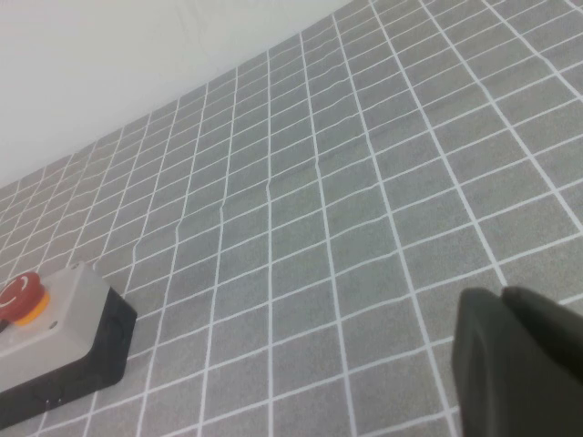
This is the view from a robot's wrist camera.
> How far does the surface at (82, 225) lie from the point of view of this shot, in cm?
62.2 cm
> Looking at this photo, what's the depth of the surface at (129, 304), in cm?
45.2 cm
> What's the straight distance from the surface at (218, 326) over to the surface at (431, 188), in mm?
175 mm
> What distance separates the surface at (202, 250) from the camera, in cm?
46.5 cm
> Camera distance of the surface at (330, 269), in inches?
14.5 in
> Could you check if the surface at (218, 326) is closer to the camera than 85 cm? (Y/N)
Y
